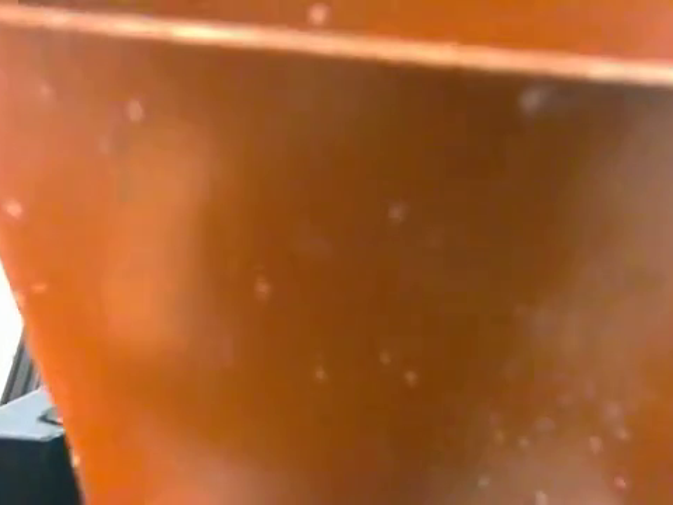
pixel <4, 477> z-depth ... 46 mm
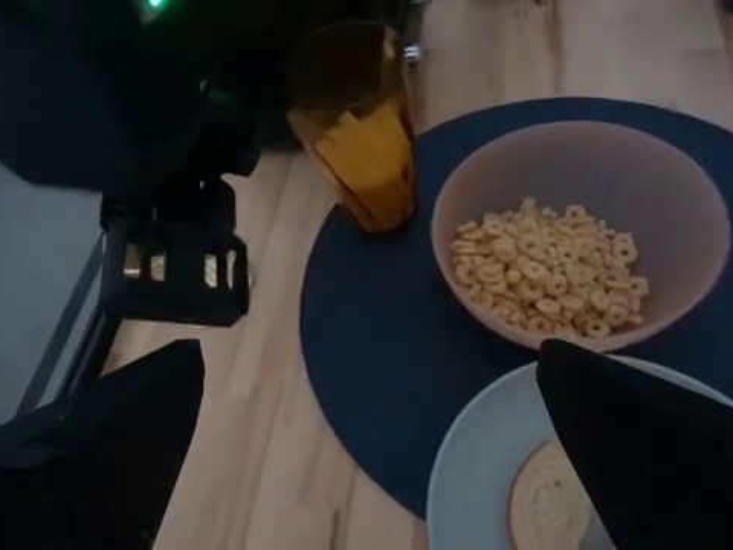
pixel <364, 399> z-depth ... 359 mm
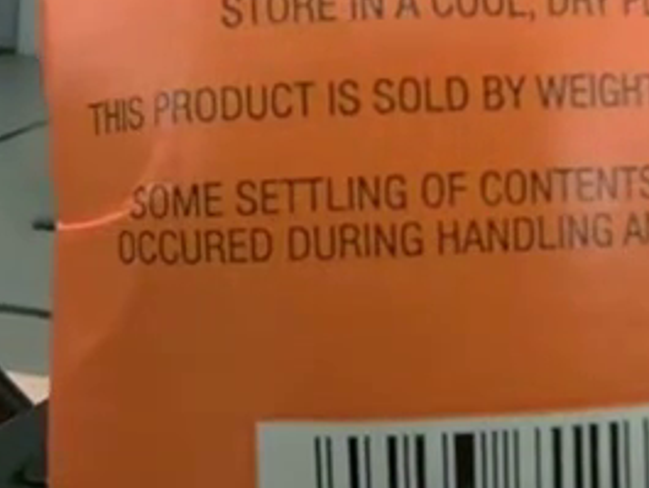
pixel <339, 234> z-depth ... 53 mm
